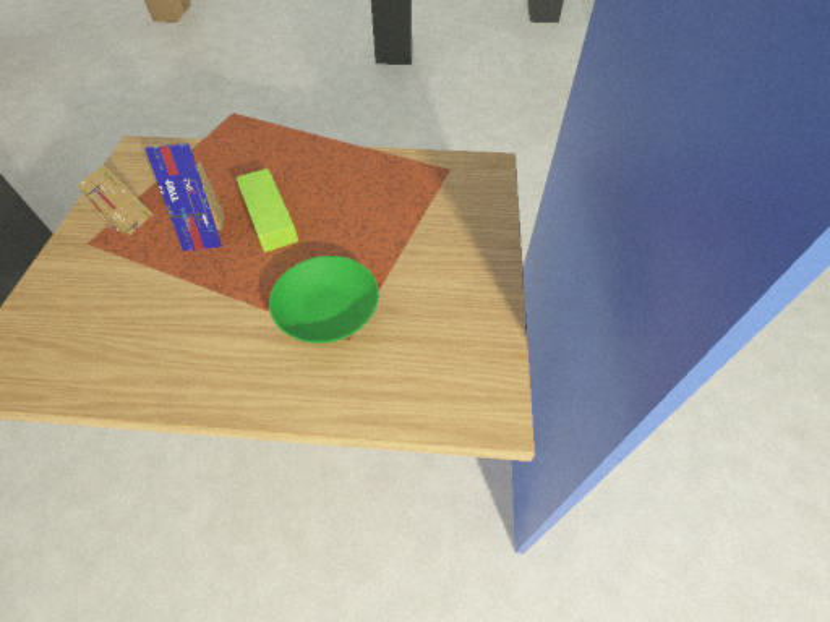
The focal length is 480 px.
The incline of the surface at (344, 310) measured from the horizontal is 0 deg.
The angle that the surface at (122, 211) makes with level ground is 61 deg.
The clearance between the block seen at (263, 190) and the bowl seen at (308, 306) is 3.1 in.
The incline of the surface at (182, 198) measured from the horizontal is 71 deg.
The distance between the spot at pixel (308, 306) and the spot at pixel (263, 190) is 9.7 in.
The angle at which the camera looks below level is 55 deg.
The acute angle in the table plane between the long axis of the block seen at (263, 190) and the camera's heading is 24 deg.
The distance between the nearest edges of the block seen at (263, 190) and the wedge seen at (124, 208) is 6.1 in.
